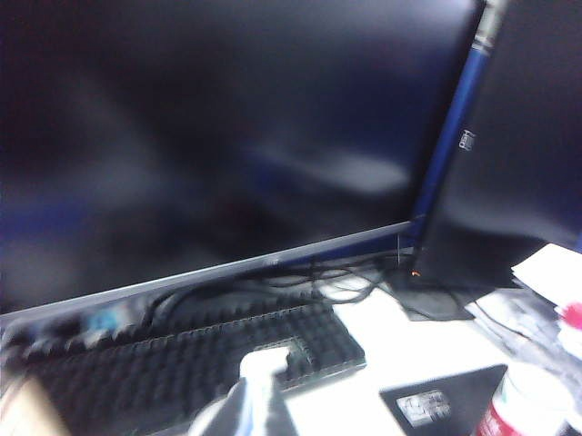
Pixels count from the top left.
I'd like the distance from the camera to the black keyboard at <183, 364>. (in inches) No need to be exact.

18

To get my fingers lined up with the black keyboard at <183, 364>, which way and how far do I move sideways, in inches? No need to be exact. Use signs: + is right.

-5

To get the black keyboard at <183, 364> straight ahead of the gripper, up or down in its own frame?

down

